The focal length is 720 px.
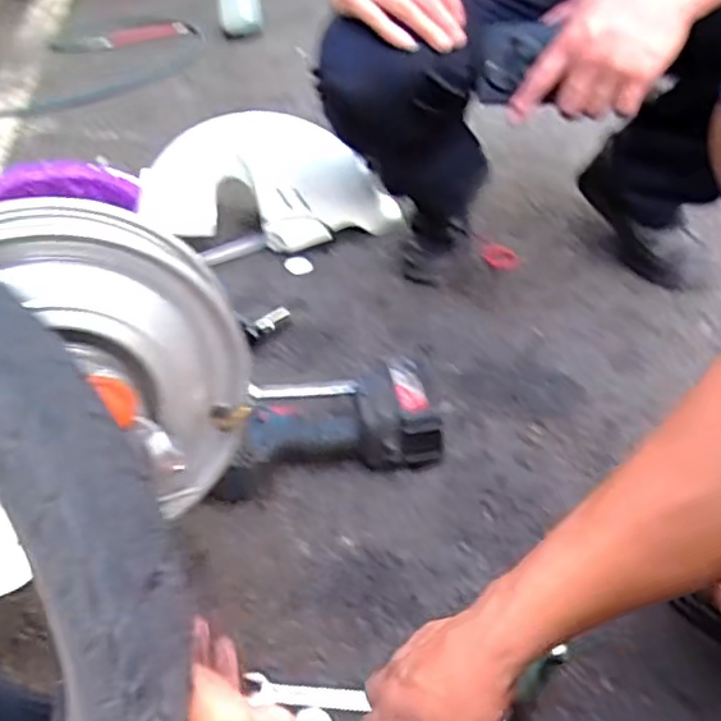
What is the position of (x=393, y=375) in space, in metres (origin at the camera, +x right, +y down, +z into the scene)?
(0.033, 0.013, 0.807)

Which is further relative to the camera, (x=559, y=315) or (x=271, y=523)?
(x=559, y=315)

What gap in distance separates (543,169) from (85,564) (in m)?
1.348

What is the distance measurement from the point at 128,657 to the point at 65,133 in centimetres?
157.8

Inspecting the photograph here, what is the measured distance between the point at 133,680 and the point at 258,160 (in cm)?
86.5

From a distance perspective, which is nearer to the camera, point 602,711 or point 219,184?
point 602,711

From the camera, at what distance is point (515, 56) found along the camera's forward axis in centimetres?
68.6

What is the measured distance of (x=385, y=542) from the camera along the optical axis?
0.737m

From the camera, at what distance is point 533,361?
0.931 meters

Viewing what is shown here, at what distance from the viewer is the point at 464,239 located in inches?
42.54

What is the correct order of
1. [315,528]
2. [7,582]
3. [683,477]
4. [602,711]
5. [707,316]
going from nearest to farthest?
1. [7,582]
2. [683,477]
3. [602,711]
4. [315,528]
5. [707,316]

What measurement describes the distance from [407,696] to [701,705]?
0.840 feet

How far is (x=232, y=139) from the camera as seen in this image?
1086 mm

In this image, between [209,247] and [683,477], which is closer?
[683,477]

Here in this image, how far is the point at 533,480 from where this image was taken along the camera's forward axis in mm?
792

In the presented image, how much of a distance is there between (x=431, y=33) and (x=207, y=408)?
1.320ft

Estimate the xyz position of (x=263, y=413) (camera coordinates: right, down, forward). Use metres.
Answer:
(-0.109, 0.057, 0.809)

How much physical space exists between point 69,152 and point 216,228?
0.756 metres

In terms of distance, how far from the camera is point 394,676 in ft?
1.723

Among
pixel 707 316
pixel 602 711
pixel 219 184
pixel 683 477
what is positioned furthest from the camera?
pixel 219 184

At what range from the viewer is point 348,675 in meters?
0.637

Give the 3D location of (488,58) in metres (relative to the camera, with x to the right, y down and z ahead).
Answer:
(0.125, -0.296, 0.696)

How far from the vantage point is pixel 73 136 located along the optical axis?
1589 mm
